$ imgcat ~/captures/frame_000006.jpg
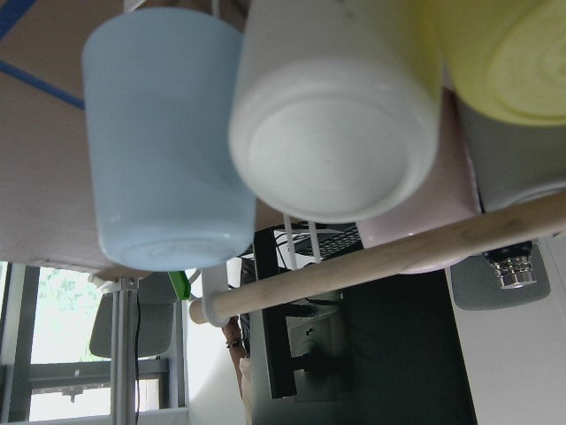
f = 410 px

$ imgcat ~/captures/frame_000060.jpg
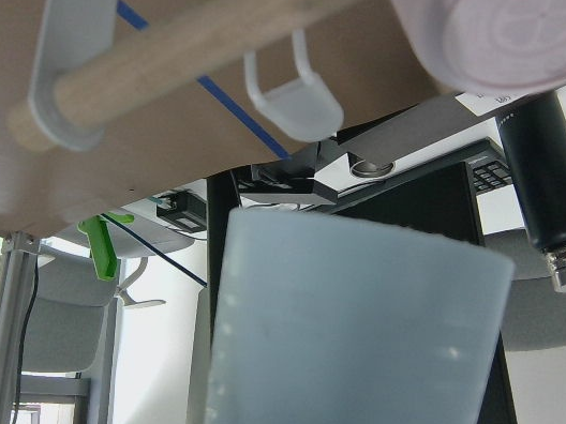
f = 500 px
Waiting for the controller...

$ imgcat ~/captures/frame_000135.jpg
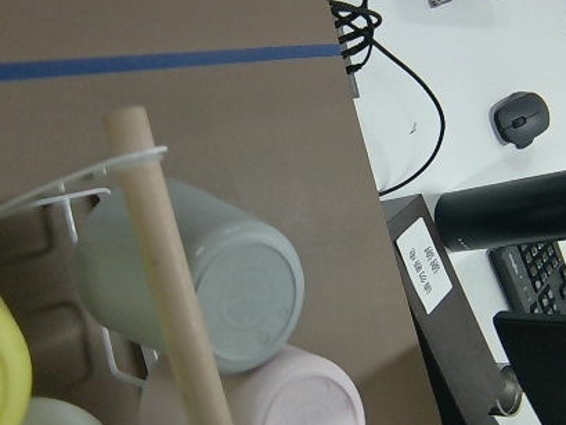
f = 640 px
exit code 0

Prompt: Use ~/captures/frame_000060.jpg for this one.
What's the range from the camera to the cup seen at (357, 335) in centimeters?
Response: approx. 10.5 cm

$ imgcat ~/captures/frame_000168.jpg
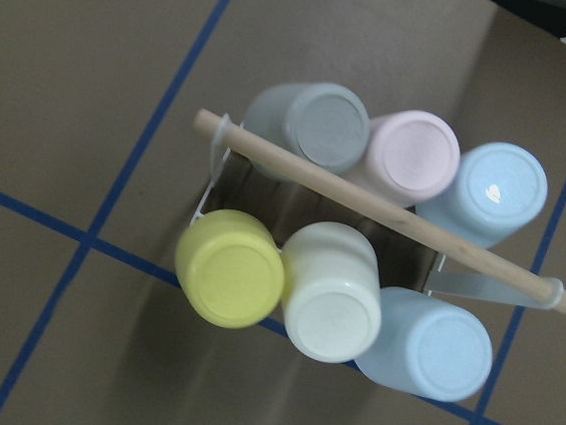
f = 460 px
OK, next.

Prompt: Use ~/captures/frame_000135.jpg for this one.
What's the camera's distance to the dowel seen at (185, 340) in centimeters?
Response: approx. 19.7 cm

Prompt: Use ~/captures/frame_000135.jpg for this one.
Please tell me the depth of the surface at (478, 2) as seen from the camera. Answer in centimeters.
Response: approx. 86.3 cm

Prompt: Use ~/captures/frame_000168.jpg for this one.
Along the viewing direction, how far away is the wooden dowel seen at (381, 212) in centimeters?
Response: approx. 26.2 cm

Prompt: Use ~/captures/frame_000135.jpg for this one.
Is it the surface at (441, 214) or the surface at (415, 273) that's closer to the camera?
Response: the surface at (415, 273)

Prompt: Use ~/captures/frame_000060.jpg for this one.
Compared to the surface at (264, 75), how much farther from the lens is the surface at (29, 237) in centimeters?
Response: approx. 24.9 cm

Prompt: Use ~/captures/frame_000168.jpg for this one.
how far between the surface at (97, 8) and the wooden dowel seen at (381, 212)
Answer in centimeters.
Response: approx. 33.9 cm

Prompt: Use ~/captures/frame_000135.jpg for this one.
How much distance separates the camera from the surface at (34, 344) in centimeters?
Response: approx. 33.2 cm

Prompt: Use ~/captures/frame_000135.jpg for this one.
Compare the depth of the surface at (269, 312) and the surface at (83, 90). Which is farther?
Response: the surface at (83, 90)

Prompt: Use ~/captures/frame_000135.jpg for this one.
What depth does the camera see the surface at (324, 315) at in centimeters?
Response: approx. 47.1 cm

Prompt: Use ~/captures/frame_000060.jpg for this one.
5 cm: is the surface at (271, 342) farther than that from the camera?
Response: yes

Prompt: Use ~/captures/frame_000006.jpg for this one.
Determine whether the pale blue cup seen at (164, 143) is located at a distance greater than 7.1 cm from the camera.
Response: yes

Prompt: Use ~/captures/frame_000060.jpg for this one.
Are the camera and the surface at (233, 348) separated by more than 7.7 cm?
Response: yes

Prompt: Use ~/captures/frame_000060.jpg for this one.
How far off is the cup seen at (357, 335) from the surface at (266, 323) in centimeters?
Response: approx. 2.0 cm

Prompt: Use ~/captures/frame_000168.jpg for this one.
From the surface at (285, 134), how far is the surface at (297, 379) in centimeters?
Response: approx. 24.6 cm

